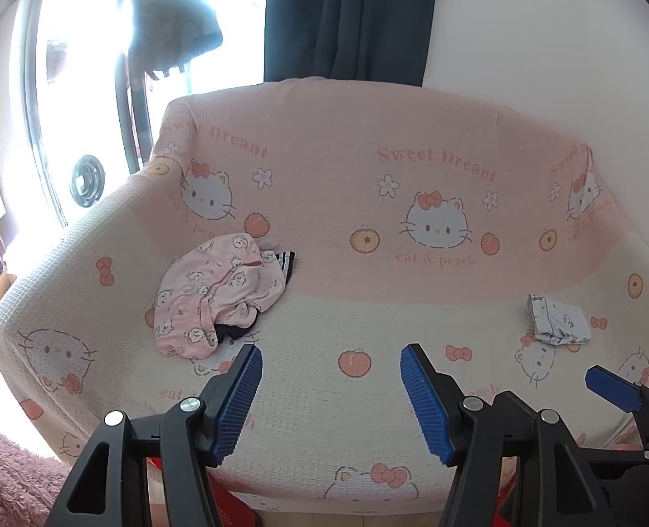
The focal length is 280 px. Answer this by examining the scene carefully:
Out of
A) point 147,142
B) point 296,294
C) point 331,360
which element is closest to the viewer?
point 331,360

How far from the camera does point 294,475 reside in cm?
26.3

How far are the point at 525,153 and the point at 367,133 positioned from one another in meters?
0.42

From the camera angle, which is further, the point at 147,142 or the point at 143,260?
the point at 147,142

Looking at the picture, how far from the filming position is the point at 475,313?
0.48 meters

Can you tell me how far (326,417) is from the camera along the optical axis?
1.077 feet

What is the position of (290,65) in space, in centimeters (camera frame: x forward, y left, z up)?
(55.0, 8.5, 48.2)

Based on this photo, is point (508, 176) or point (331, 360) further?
point (508, 176)

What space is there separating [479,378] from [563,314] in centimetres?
26.3

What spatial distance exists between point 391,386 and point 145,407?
367 millimetres

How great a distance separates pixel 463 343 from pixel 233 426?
45.2cm

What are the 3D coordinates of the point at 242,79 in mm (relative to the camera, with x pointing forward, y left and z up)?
(679, 244, 551)

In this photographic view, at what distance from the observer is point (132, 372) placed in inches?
13.64

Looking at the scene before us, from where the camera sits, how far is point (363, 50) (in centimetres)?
51.9

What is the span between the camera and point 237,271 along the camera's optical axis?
0.49m

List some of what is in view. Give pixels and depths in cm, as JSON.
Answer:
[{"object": "sofa", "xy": [336, 411], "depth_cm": 33.5}]

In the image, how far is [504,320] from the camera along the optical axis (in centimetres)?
45.8

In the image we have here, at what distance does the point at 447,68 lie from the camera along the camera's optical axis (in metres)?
0.52
